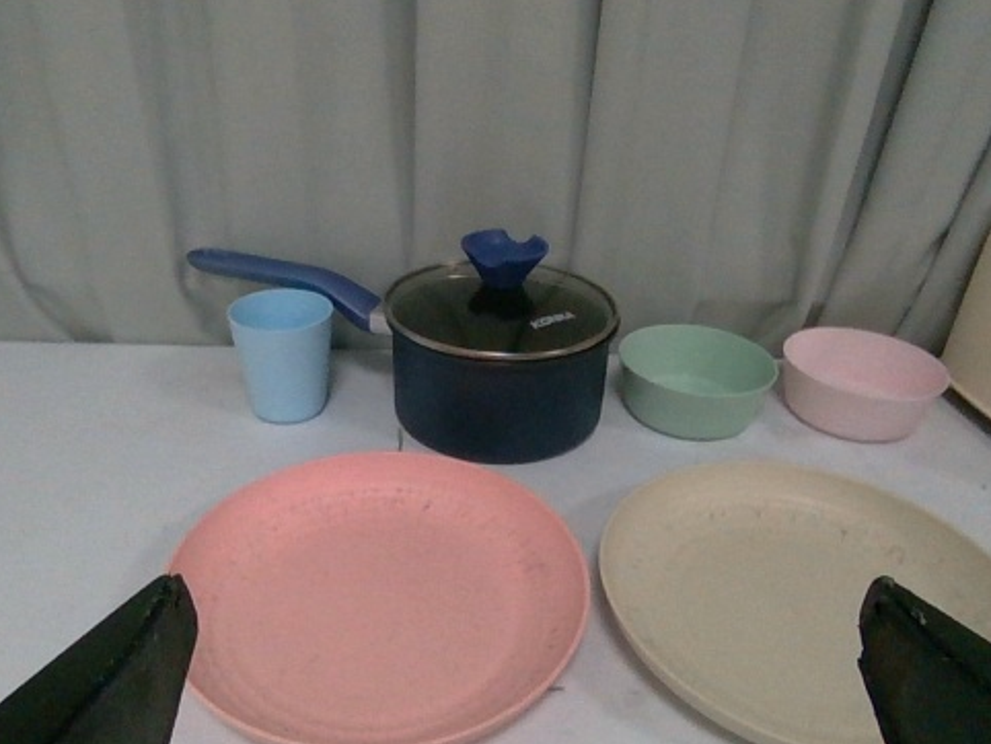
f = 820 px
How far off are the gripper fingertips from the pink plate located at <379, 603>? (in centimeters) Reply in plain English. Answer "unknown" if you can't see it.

roughly 36.7 centimeters

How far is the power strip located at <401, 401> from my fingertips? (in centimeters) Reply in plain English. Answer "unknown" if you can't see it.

unknown

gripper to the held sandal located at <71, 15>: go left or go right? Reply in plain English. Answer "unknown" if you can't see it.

unknown

